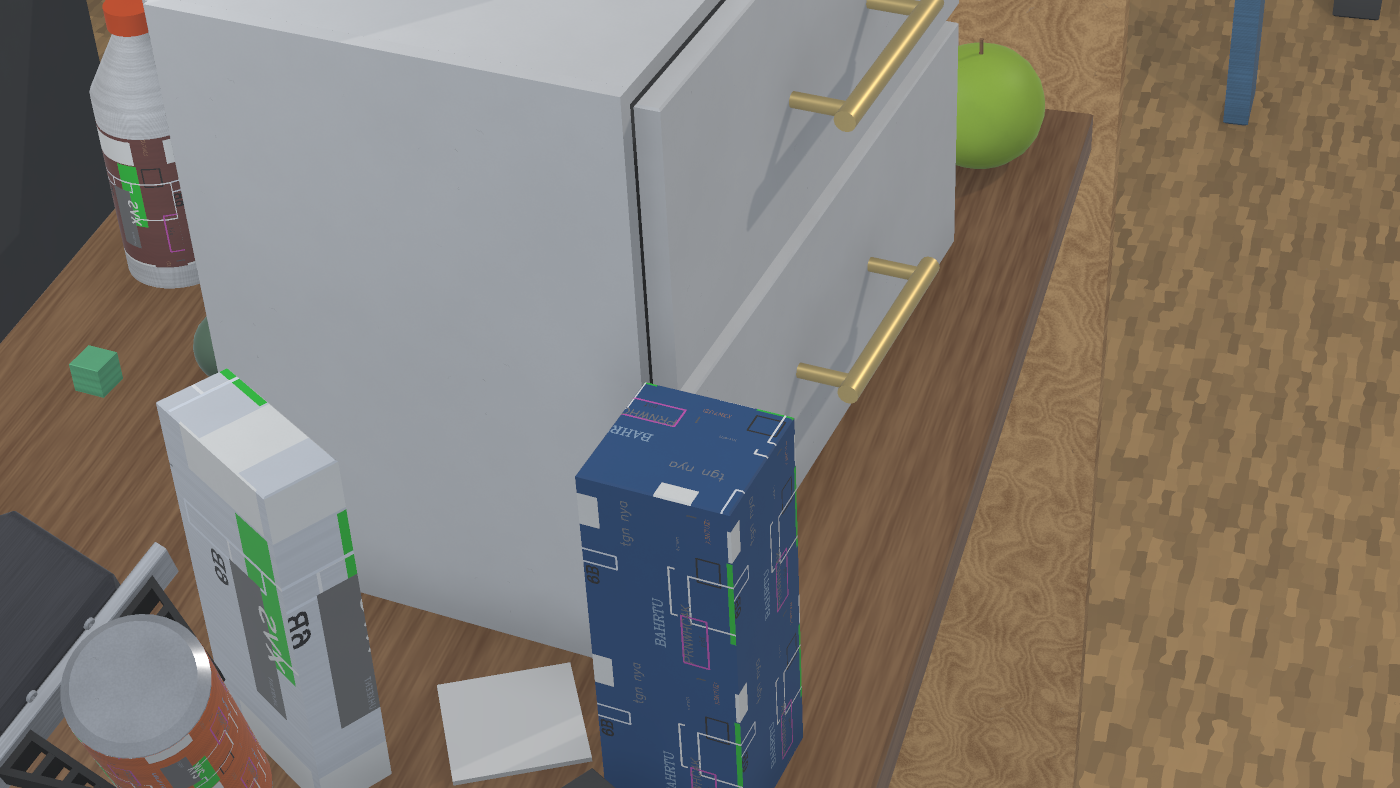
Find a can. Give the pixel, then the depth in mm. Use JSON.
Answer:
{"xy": [158, 709], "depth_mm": 871}

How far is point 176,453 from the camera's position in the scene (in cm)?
109.2

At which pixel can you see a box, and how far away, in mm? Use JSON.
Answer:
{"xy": [693, 592], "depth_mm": 1039}

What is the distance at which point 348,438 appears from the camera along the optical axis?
1198mm

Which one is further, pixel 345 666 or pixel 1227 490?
pixel 1227 490

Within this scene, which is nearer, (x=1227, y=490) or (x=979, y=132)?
(x=979, y=132)

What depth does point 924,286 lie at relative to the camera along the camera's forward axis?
1.305m

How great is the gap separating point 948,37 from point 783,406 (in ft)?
0.832

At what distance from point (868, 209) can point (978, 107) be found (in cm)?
22.3

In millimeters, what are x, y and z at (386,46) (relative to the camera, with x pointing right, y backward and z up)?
(-131, -1048, 145)

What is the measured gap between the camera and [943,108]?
1.389 m

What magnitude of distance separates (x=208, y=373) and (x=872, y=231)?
378 mm

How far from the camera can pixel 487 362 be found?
3.701ft

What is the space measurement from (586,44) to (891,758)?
37.0 centimetres

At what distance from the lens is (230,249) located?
1.155m

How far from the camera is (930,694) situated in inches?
79.35

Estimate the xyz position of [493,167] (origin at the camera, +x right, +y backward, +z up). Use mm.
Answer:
(-87, -1058, 96)

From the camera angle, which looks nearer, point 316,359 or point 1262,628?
point 316,359

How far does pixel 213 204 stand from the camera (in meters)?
1.142
